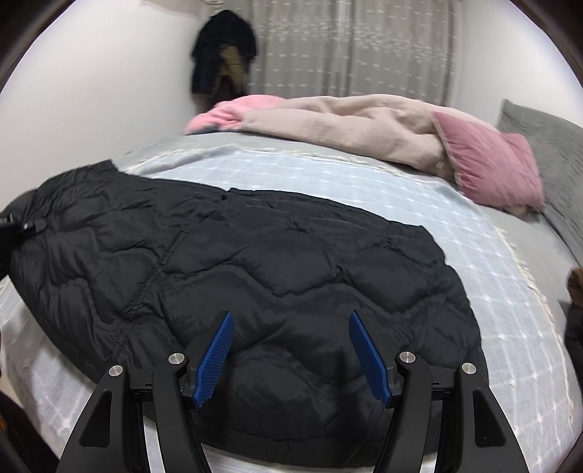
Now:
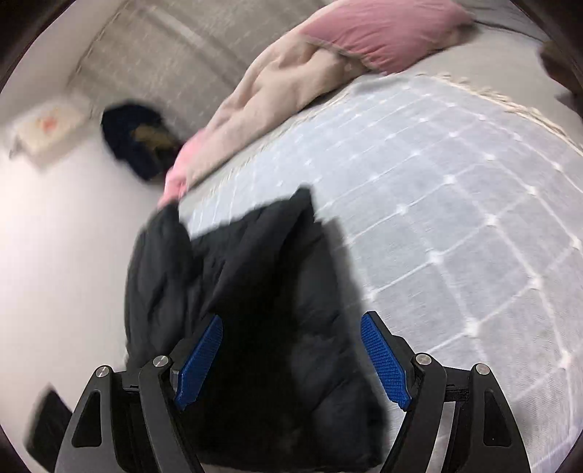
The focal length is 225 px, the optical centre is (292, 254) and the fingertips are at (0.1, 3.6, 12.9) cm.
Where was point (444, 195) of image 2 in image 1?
[481, 305]
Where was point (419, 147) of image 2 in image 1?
[473, 264]
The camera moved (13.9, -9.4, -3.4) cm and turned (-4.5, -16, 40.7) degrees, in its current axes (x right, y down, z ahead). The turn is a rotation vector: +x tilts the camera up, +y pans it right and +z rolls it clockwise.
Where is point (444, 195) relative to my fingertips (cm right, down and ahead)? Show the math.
Same point in image 1: (481, 305)
Lens distortion: too large to triangulate
Estimated depth ~ 17.2 cm
Right of the camera ~ 14.4 cm
Down from the camera ~ -5.5 cm
Offset = (right, down, depth) - fingertips = (14.4, -5.5, 17.2) - (0.1, 3.6, 12.9) = (14.3, -9.1, 4.3) cm
If I closed now, would that point be between the fingertips? no
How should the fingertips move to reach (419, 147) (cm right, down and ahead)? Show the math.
Same point in image 1: (473, 264)
Lens distortion: too large to triangulate
Estimated depth ~ 22.3 cm
Right of the camera ~ 15.8 cm
Down from the camera ~ -13.3 cm
Offset = (right, down, depth) - fingertips = (15.8, -13.3, 22.3) - (0.1, 3.6, 12.9) = (15.7, -16.9, 9.4) cm
If I closed now, would that point be between the fingertips? no
